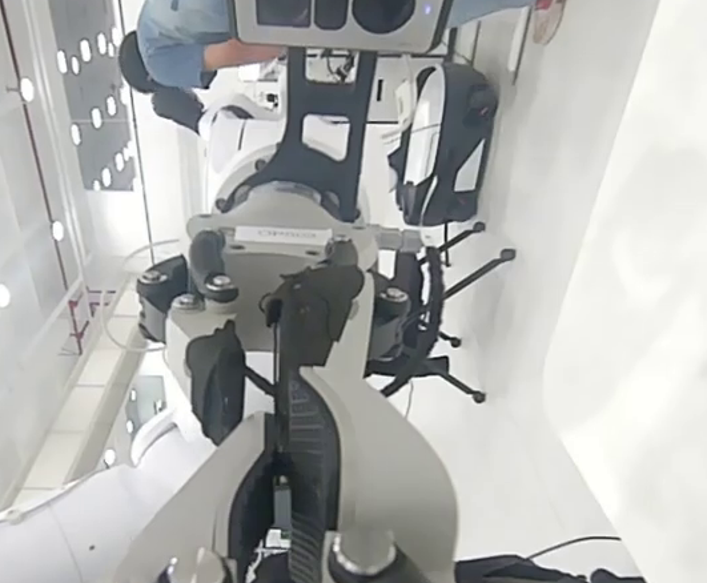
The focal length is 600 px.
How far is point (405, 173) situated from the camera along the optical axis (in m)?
3.15

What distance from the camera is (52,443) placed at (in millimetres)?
5182

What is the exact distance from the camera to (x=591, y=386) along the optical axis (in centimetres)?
48.1

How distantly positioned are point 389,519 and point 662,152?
40.7cm

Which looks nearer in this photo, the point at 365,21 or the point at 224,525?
the point at 224,525

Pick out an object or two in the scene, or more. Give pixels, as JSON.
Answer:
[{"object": "black zip tie", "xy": [284, 457]}]

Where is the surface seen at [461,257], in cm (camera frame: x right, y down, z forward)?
(50.7, -12.4, 313.3)

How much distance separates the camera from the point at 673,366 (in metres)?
0.39

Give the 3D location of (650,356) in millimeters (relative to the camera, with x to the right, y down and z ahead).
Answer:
(190, 48, 414)

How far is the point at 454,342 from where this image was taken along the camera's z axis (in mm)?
3127

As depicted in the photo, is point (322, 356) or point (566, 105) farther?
point (566, 105)

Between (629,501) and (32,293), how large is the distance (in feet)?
20.32

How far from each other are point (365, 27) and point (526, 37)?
2625mm

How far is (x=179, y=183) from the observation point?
20.984ft

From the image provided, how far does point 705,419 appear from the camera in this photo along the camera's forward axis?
13.89 inches

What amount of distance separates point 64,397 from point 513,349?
15.838 feet

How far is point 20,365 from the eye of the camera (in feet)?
16.98
